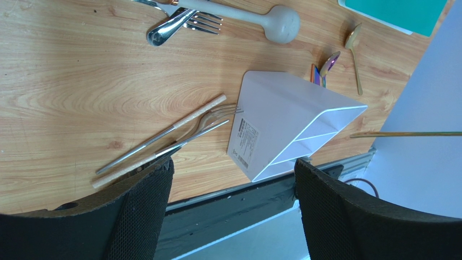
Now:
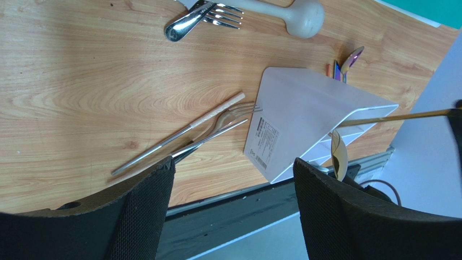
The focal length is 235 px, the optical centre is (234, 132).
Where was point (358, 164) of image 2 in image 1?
[341, 165]
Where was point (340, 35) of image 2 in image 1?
[317, 41]
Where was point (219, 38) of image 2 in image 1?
[200, 43]
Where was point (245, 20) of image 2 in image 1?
[224, 26]
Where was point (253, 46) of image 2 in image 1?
[233, 50]
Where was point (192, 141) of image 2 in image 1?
[175, 141]
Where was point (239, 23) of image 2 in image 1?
[219, 29]
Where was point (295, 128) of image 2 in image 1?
[273, 128]
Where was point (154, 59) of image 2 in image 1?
[137, 63]
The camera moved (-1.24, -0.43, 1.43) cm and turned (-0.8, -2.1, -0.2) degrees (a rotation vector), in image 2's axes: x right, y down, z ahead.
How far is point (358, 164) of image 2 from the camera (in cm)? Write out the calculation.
Same point in image 1: (341, 165)
Lens distortion: small
Corrected for the turn = (341, 165) rotated by (0.8, 2.1, 0.2) degrees = (351, 163)
Parallax in x = 351 − 358 = -7 px, too small to triangulate
Depth by eye ≈ 66.8 cm
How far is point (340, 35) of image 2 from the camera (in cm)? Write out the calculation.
Same point in image 1: (317, 41)
Lens distortion: small
Corrected for the turn = (317, 41) rotated by (0.8, 2.1, 0.2) degrees = (328, 36)
Parallax in x = 328 − 340 = -12 px
Pixels from centre = 328 − 234 = 94 px
Depth = (focal length × move right − pixels from centre × move ahead) / parallax = (235 × (-1.24) − 94 × 1.43) / (-12) = (-291.4 − 134.42) / (-12) = -425.82 / (-12) = 35.5 cm
